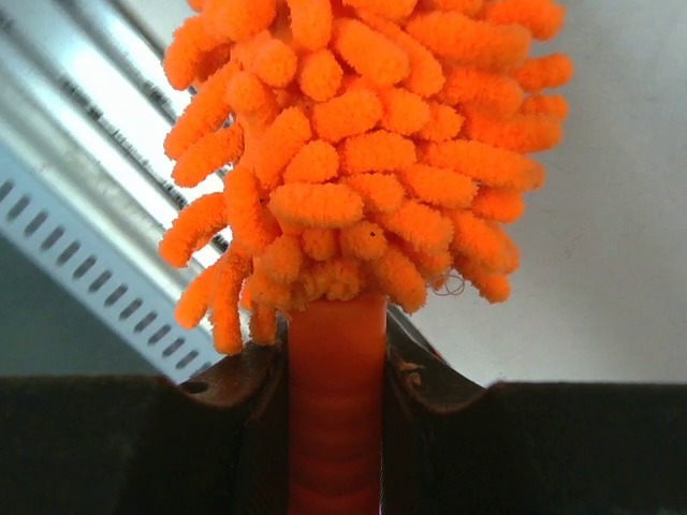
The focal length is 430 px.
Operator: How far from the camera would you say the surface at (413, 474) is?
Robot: 7 cm.
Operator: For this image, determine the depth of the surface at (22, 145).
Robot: 21 cm.
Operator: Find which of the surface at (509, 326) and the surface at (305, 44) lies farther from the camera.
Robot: The surface at (509, 326).
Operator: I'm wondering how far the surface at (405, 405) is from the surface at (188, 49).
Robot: 8 cm.
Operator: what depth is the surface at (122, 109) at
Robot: 21 cm.
